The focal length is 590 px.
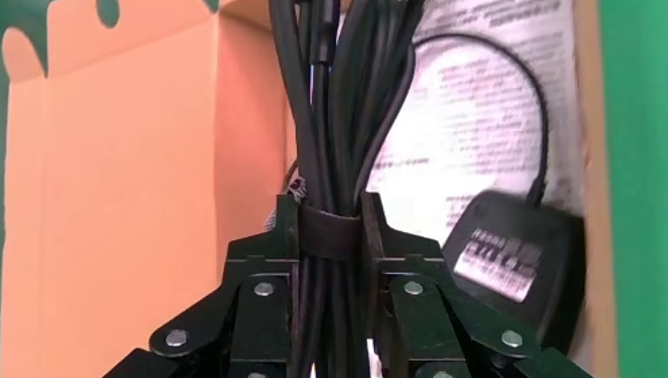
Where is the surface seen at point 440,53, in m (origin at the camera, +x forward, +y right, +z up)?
(0.280, 0.049, 0.063)

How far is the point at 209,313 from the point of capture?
11.5cm

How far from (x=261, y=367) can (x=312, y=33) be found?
0.092 m

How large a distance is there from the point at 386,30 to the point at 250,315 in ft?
0.283

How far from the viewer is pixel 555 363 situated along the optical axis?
0.105m

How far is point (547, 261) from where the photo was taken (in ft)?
0.766

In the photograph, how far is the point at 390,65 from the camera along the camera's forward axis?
158mm

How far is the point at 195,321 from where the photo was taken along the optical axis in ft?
0.367

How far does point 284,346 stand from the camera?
0.102m

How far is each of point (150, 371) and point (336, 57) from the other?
0.300 ft

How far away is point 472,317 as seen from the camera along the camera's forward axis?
0.117 meters

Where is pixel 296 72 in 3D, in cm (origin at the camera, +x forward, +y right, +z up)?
(15.3, -1.0, 3.0)

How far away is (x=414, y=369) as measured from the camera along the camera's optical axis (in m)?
0.099

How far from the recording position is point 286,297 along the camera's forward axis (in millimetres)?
118

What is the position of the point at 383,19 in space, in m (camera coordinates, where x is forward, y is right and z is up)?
(0.157, 0.013, 0.045)
